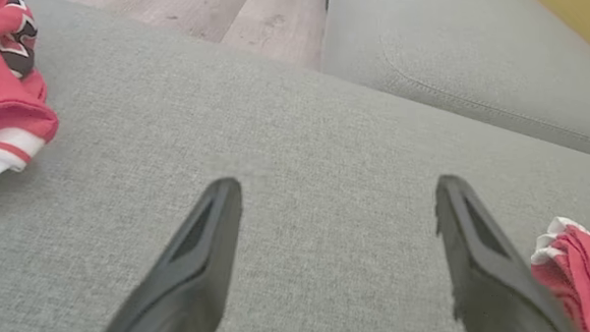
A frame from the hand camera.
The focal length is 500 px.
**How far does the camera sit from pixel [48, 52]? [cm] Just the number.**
35.5

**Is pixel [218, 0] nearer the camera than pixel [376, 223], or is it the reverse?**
pixel [376, 223]

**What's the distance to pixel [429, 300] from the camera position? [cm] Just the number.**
24.7

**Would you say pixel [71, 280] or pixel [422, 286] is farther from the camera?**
pixel [422, 286]

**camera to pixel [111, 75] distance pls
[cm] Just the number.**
34.9

